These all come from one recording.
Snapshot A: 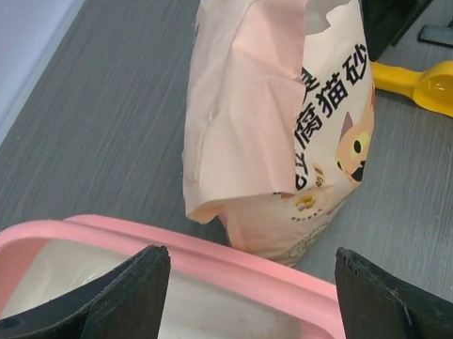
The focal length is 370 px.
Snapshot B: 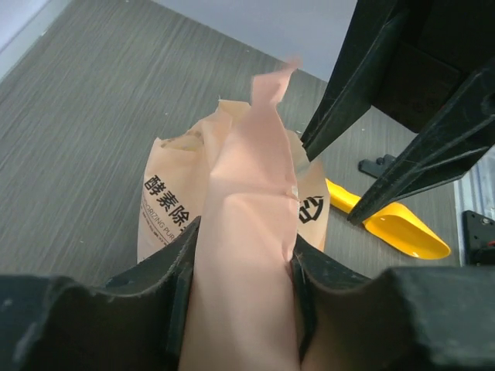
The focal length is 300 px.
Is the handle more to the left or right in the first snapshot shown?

Right.

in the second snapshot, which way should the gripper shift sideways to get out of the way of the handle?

Left.

